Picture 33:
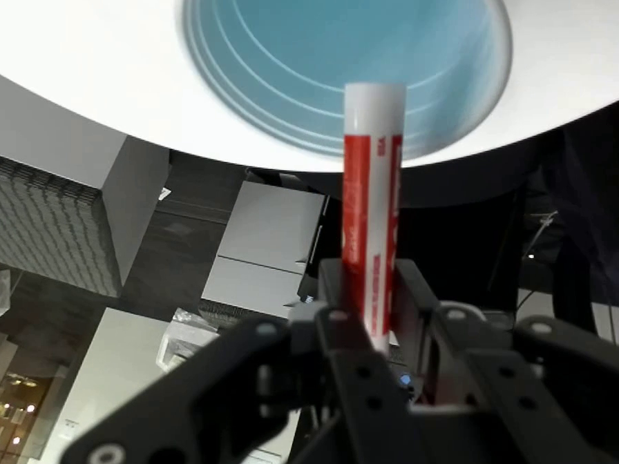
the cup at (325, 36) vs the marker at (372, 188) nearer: the marker
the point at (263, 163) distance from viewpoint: 42.8 cm
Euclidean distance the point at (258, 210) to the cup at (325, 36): 153.2 cm
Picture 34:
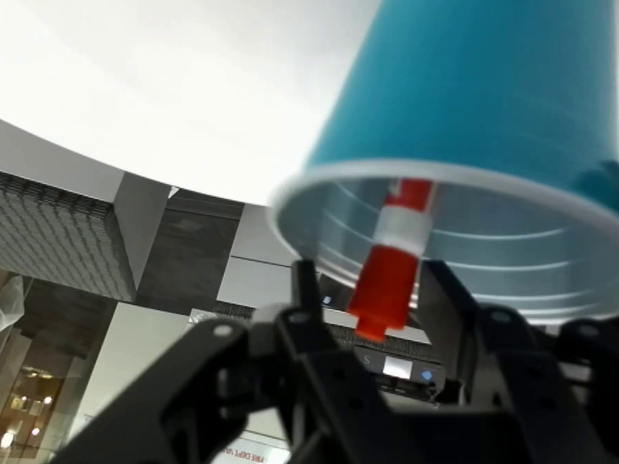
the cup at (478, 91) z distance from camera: 10.6 cm
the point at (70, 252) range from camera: 126.2 cm
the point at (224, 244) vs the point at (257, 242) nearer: the point at (257, 242)
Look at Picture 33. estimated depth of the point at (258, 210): 170.5 cm
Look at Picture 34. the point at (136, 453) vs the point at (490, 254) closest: the point at (136, 453)
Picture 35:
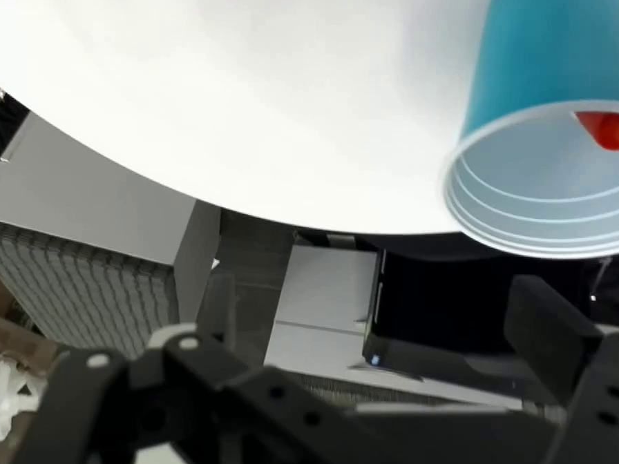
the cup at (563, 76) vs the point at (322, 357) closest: the cup at (563, 76)
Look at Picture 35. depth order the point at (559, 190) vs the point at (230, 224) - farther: the point at (230, 224)
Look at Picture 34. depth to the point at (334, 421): 8.4 cm
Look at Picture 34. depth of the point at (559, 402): 9.2 cm
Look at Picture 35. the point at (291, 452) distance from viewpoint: 7.9 cm
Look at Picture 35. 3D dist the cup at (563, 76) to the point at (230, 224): 180.8 cm
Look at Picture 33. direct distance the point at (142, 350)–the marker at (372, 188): 432.3 cm
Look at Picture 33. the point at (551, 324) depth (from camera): 12.4 cm
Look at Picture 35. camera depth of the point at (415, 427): 9.3 cm
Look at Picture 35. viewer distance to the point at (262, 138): 39.3 cm
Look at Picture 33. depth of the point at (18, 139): 103.2 cm
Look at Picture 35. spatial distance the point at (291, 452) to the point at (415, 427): 2.6 cm
